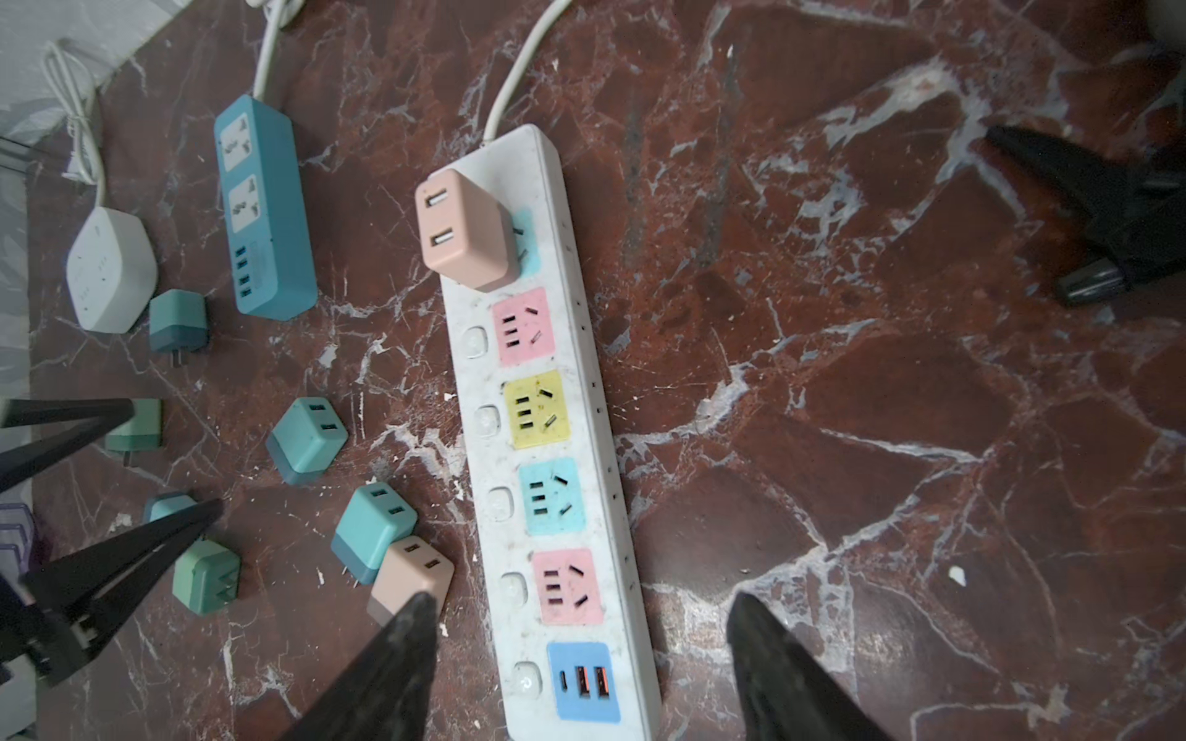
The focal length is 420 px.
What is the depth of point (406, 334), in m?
0.29
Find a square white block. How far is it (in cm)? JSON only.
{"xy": [112, 275], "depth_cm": 39.9}
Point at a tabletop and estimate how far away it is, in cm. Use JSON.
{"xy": [834, 385], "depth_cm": 19.4}
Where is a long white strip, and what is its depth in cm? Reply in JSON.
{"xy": [471, 378], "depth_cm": 23.5}
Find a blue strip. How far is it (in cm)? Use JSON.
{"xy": [283, 257], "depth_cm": 31.4}
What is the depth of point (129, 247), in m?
0.41
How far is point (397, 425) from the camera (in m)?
0.30
